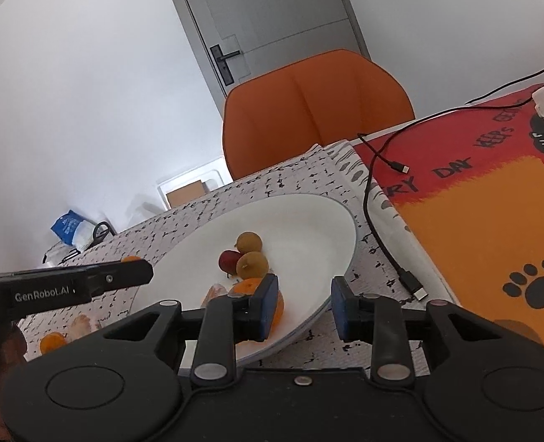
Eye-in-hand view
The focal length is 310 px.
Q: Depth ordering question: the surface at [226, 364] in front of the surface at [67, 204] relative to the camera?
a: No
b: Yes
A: b
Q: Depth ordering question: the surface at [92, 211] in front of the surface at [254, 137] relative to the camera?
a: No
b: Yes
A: a
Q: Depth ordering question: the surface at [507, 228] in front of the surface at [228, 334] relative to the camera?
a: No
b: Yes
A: a
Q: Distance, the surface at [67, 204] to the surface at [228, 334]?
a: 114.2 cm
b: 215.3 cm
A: b
